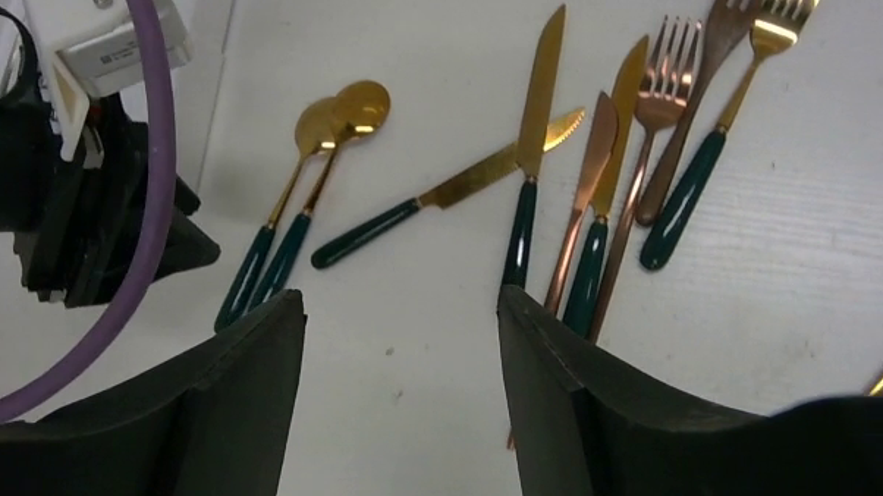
1. An arm moving in from the image's right side grabs the first object it reaches horizontally. Which is it, the green handle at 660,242 or the gold-bladed knife at 500,162?
the green handle
2. Panning which way, right or left, would bring the green handle through the centre of the view before it exits?
right
3. If your eyes travel up the frame, which of the green handle or the gold-bladed knife at 500,162 is the final one they meet?
the gold-bladed knife
4. As the camera sees it, are both 'the gripper isn't left of the gold-bladed knife at 500,162' and 'the gold-bladed knife at 500,162 isn't right of the gripper' true?
no
